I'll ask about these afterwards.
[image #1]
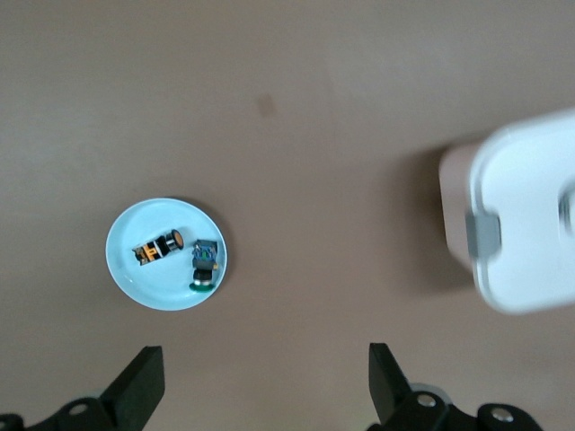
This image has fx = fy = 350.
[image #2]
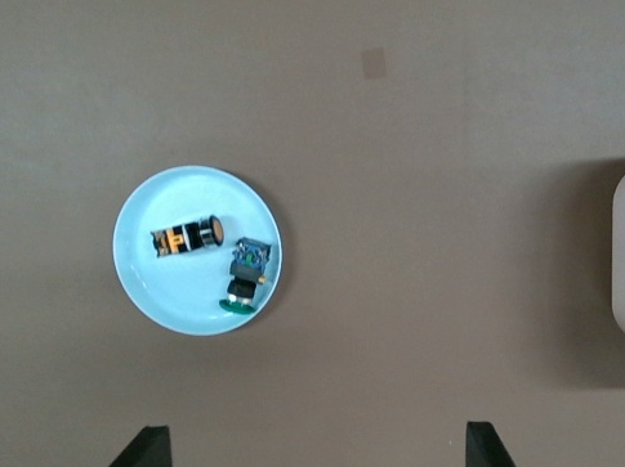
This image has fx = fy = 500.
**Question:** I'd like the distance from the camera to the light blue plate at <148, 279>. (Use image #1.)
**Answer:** 0.569 m

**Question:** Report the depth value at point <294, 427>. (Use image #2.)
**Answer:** 0.581 m

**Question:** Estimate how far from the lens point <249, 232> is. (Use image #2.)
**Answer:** 0.557 m

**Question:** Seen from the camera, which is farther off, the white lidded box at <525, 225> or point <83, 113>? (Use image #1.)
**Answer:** point <83, 113>

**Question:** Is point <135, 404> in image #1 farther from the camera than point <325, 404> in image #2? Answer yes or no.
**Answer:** no

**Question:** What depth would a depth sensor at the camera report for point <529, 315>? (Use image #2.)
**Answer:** 0.531 m

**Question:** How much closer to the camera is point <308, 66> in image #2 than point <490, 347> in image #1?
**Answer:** 0.110 m

